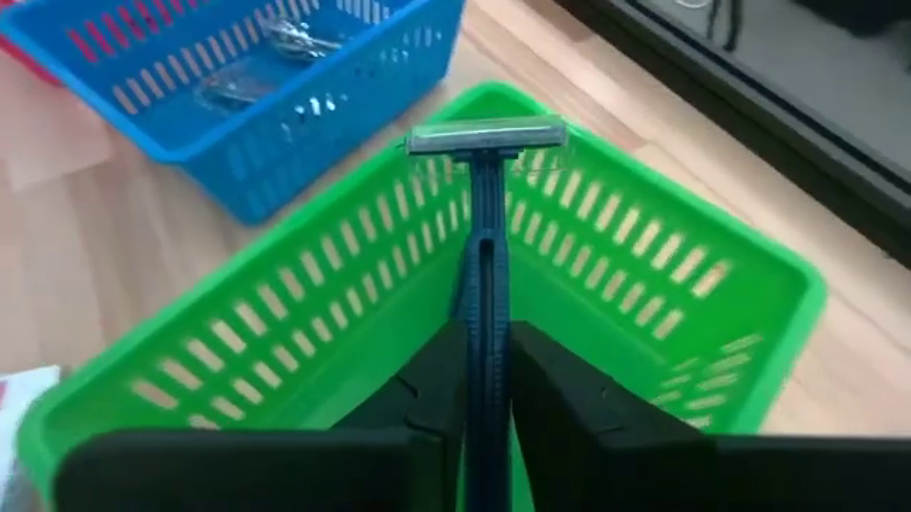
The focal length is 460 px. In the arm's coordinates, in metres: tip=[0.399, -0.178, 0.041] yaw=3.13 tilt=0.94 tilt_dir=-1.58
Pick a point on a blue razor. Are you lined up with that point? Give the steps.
Blue razor: pixel (484, 214)
Going straight down, the gripper lands at: (497, 338)
Gap right in the picture ≈ -0.002 m
Gap up in the picture ≈ 0.028 m
Picture right, in the arm's axes = (cos(yaw), sin(yaw)) = (cos(3.13), sin(3.13)) = (-1.000, 0.012)
Picture up, in the arm's axes = (-sin(yaw), cos(yaw)) = (-0.012, -1.000)
Move = gap right × picture right + gap up × picture up = -0.002 × (-1.000, 0.012) + 0.028 × (-0.012, -1.000) = (0.002, -0.028) m
New position = tip + move = (0.399, -0.178) + (0.002, -0.028) = (0.401, -0.206) m
Distance to move = √(0.002² + (-0.028)²) = 0.028 m
Lined up (within 0.02 m)? 0.028 ≥ 0.02, so no
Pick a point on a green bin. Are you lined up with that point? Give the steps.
Green bin: pixel (669, 270)
Going straight down, the gripper lands at: (497, 338)
Gap right in the picture ≈ 0.056 m
Gap up in the picture ≈ 0.031 m
Picture right, in the arm's axes = (cos(yaw), sin(yaw)) = (cos(3.13), sin(3.13)) = (-1.000, 0.012)
Picture up, in the arm's axes = (-sin(yaw), cos(yaw)) = (-0.012, -1.000)
Move = gap right × picture right + gap up × picture up = 0.056 × (-1.000, 0.012) + 0.031 × (-0.012, -1.000) = (-0.056, -0.030) m
New position = tip + move = (0.399, -0.178) + (-0.056, -0.030) = (0.343, -0.208) m
Distance to move = √((-0.056)² + (-0.030)²) = 0.064 m
Lined up (within 0.02 m)? 0.064 ≥ 0.02, so no
